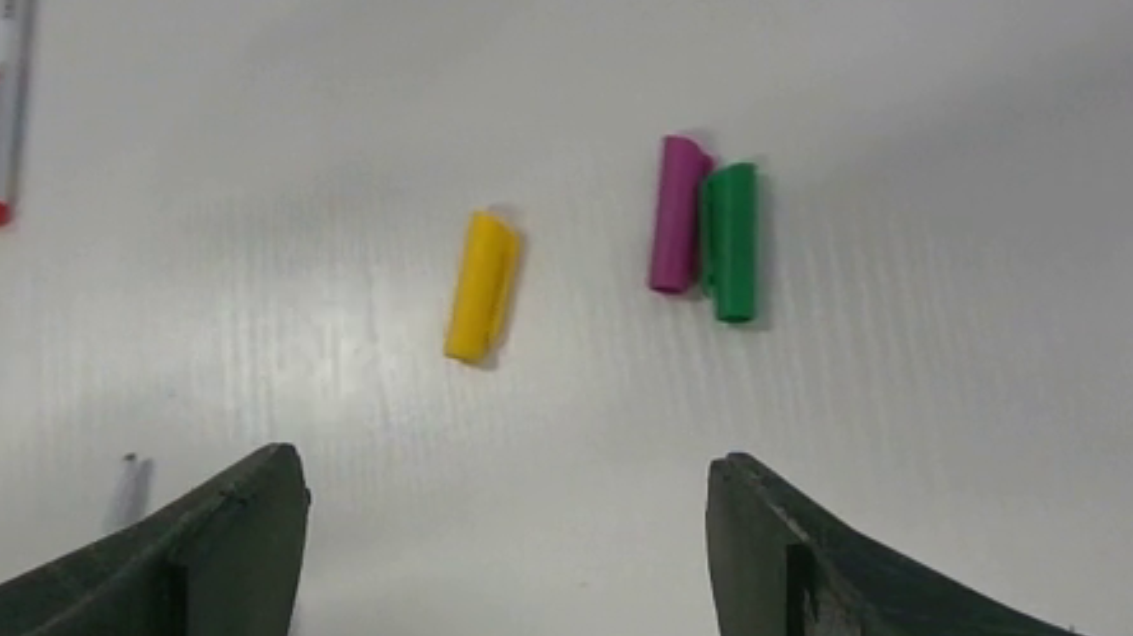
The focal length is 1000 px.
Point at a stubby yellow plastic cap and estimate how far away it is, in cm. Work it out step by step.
Position in the image: (479, 283)
Endpoints: (468, 364), (499, 215)
Size in pixels = √((499 - 468)² + (364 - 215)²) = 152 px
Real size ≈ 4.3 cm
Distance from the camera = focal length · real size / size in pixels = 1000 · 4.3 / 152 = 28.3 cm
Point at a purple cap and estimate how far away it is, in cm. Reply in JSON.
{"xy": [678, 212], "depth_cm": 26.5}
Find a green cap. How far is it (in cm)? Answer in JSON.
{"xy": [734, 245], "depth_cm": 25.9}
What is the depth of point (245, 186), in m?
0.318
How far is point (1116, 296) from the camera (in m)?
0.238
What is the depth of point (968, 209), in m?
0.252
